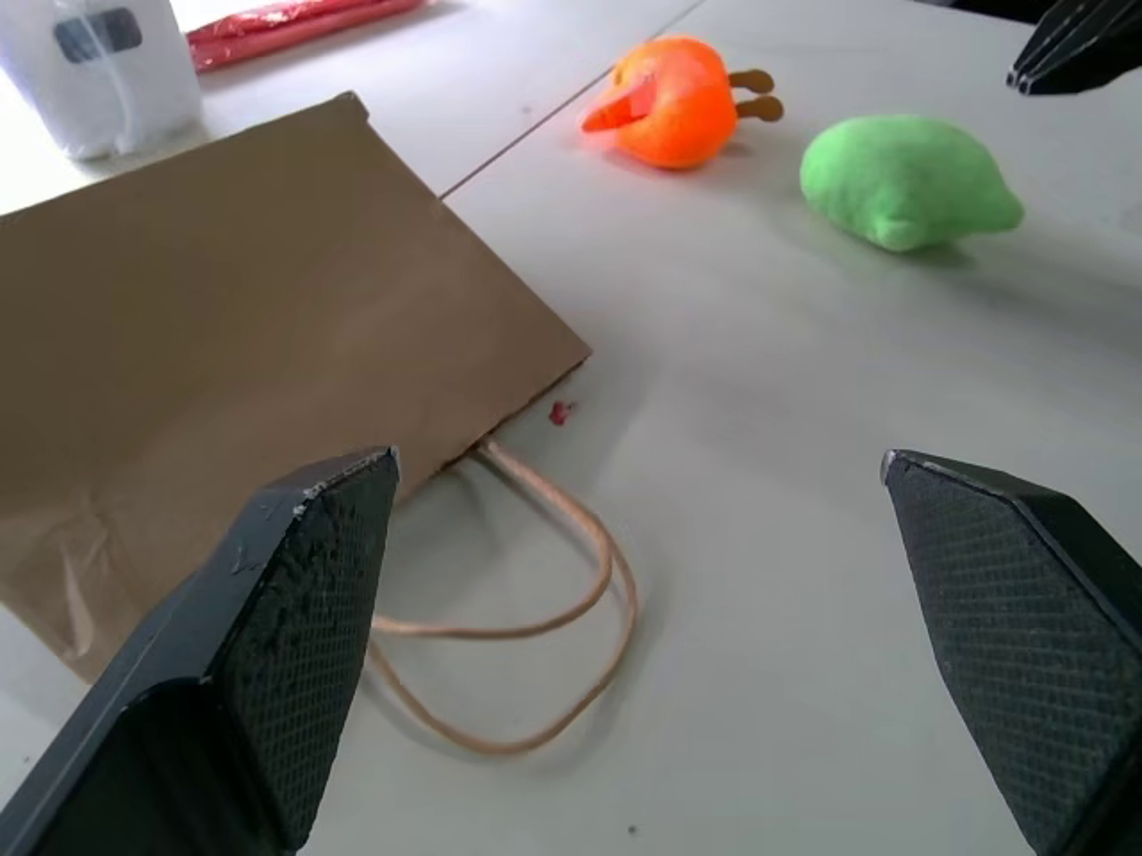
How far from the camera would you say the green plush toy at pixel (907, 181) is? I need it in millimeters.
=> 335 mm
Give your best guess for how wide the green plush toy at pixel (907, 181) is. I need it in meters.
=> 0.10 m
